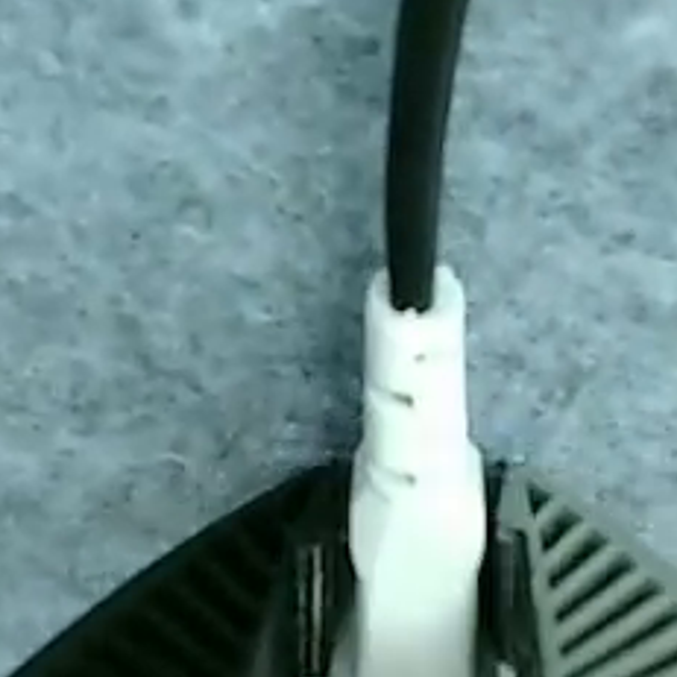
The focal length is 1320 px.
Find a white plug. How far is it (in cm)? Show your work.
Pixel: (414, 675)
Edge pixels: (351, 519), (485, 512)
Size in the image = sqrt((485 - 351)^2 + (519 - 512)^2) = 134 px
Actual size ≈ 1.1 cm
Distance = focal length * actual size / size in the image = 1320 * 1.1 / 134 = 10.8 cm
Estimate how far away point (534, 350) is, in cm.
10.9
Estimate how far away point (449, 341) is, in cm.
10.1
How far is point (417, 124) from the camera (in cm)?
9.1
